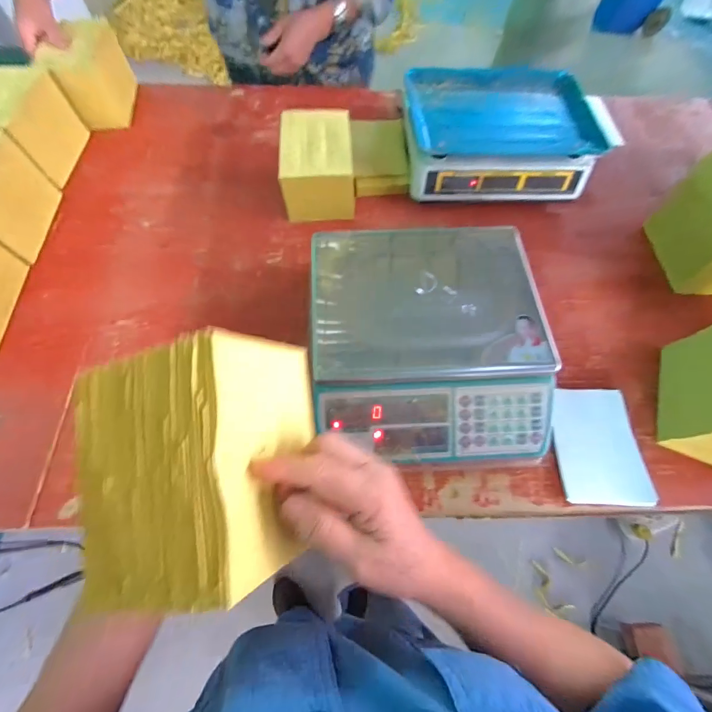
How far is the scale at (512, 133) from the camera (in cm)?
66.5
